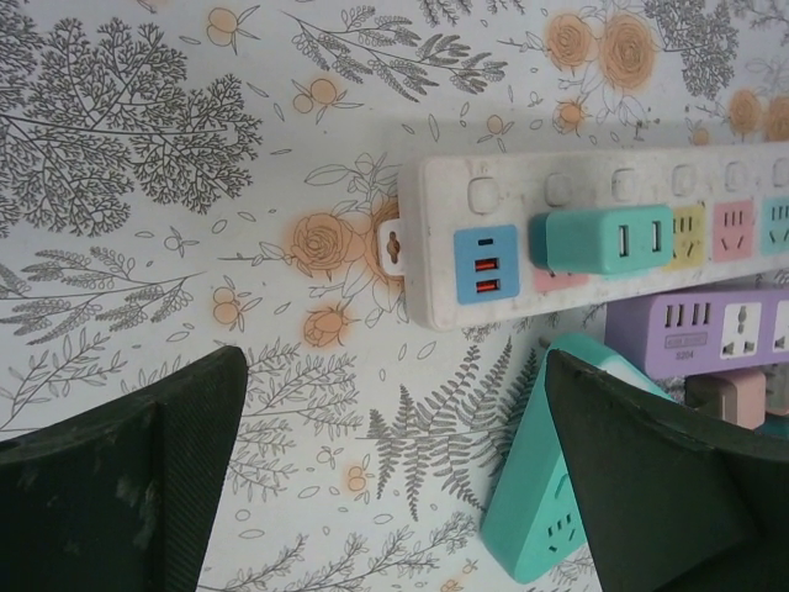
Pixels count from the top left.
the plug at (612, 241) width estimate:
2.5 centimetres.
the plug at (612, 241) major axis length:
5.8 centimetres.
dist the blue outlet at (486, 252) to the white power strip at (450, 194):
3.2 centimetres.
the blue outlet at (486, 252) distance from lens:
22.1 centimetres.
